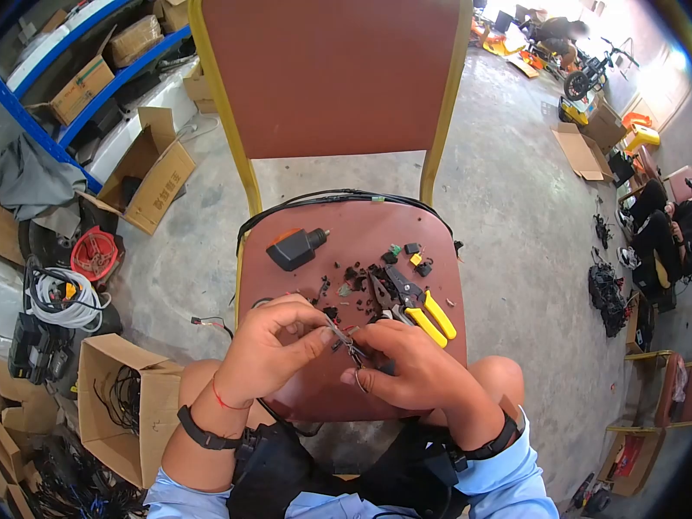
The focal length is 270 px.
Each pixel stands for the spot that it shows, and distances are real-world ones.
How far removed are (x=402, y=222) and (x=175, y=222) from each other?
942 mm

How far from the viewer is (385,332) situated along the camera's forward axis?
0.255 meters

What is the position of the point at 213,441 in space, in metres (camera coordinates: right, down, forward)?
(-0.143, 0.204, 0.218)

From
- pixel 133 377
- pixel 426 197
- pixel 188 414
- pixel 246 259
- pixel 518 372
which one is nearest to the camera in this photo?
pixel 188 414

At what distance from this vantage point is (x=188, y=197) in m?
0.977

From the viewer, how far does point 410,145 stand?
19.19 inches

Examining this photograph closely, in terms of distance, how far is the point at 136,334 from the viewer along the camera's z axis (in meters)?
0.783

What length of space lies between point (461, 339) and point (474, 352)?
52.6cm

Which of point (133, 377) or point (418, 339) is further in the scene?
point (133, 377)

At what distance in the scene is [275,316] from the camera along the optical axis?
0.782ft

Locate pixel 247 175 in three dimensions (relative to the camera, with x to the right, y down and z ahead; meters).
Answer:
(-0.185, -0.160, 0.461)

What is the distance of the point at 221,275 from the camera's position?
0.886 m

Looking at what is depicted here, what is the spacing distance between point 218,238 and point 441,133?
84.3cm

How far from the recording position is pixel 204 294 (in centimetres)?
85.6

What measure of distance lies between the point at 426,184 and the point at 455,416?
1.422ft

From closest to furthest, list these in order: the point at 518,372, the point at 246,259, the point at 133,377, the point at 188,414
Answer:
the point at 188,414 → the point at 518,372 → the point at 246,259 → the point at 133,377

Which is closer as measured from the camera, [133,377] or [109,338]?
[109,338]

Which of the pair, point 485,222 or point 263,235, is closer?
point 263,235

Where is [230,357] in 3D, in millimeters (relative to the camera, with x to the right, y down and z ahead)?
(-110, 94, 226)

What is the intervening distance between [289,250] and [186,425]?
0.927 feet

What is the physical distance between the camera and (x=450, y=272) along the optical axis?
0.443 m

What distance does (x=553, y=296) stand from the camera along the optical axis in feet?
2.921

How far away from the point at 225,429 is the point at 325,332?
16.1cm
